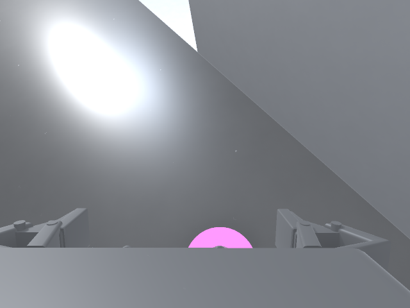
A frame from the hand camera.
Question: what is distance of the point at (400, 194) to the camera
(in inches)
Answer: 26.8 inches

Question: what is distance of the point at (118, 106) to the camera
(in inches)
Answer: 14.7 inches

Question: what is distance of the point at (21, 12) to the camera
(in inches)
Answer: 22.0 inches

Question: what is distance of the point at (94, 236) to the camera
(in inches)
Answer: 10.9 inches

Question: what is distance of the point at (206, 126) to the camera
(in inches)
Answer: 13.1 inches

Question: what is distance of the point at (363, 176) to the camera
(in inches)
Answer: 30.1 inches

